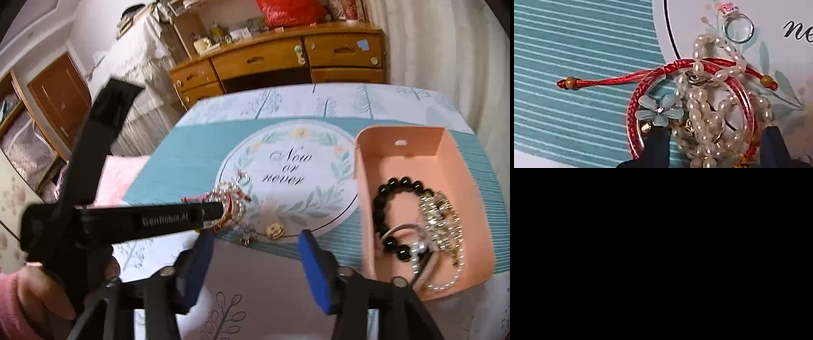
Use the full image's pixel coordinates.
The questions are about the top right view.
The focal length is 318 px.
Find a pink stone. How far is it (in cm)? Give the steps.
Location: (738, 25)
Endpoints: (723, 16), (751, 39)
Apparent span = sqrt((751 - 723)^2 + (39 - 16)^2) = 36 px
Real span: about 1.9 cm
Depth = focal length * real span / apparent span = 318 * 1.9 / 36 = 16.8 cm
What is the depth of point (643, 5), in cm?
16.4
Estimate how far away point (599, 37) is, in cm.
15.3
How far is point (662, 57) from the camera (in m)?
0.156
